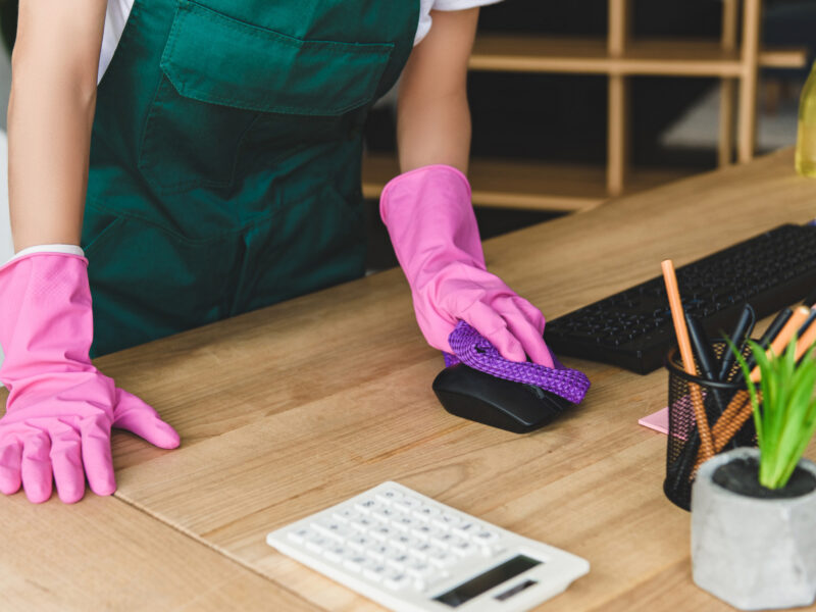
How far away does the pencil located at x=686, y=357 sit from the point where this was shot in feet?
4.4 ft
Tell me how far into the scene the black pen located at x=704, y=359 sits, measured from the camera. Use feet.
4.3 ft
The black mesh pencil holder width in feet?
0.2 ft
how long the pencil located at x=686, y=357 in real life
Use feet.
0.5 ft
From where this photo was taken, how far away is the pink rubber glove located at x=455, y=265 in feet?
5.6 ft
